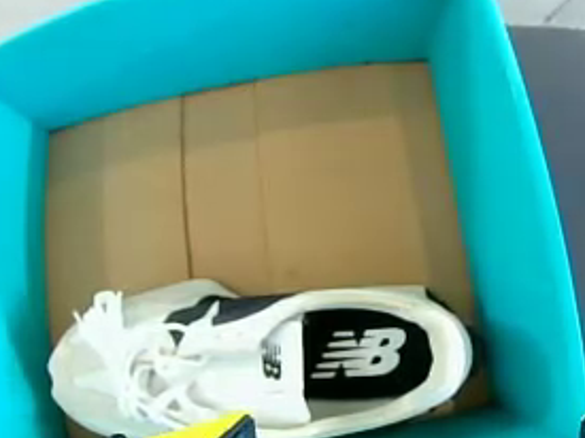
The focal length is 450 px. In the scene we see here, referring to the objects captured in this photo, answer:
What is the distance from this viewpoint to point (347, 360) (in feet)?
0.879

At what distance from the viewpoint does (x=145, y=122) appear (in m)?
0.372

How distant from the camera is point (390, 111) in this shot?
34.8cm

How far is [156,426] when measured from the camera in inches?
9.16

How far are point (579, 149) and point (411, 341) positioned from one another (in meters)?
0.236

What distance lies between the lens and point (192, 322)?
0.254m

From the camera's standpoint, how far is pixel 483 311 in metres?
0.289

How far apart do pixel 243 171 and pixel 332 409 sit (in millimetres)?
193

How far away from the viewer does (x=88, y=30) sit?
0.881 ft

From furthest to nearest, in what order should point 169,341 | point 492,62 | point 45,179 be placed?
point 45,179 > point 169,341 > point 492,62

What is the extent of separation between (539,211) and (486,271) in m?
0.097

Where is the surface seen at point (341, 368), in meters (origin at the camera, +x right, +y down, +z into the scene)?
(0.028, 0.093, 0.268)

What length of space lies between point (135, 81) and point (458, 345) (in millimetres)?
307

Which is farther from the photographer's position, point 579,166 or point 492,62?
point 579,166

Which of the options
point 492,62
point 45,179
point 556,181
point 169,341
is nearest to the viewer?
point 492,62

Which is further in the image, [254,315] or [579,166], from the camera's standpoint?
[579,166]

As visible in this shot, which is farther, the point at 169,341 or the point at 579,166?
the point at 579,166

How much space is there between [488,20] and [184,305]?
0.249m

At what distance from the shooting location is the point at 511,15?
4.160 ft

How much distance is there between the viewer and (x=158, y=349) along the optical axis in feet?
0.817

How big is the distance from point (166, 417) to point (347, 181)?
0.691ft

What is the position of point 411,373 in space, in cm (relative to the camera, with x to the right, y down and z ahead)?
(7.1, 9.6, 25.9)

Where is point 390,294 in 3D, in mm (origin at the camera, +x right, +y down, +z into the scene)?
(51, 40, 230)
